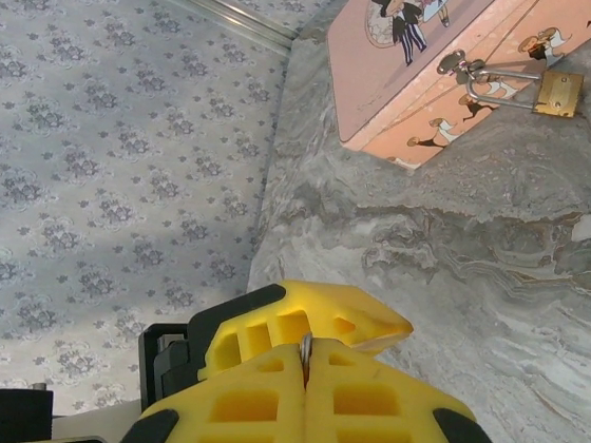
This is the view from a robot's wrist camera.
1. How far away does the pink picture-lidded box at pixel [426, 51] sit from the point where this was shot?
300 millimeters or so.
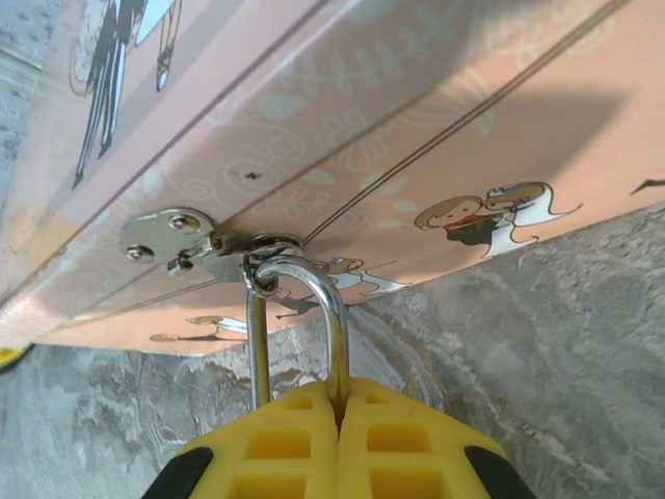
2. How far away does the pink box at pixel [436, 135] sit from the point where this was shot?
58 millimeters or so.
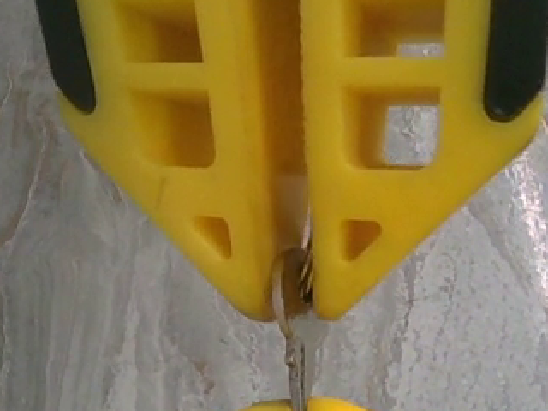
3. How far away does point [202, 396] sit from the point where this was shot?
232 millimeters or so.
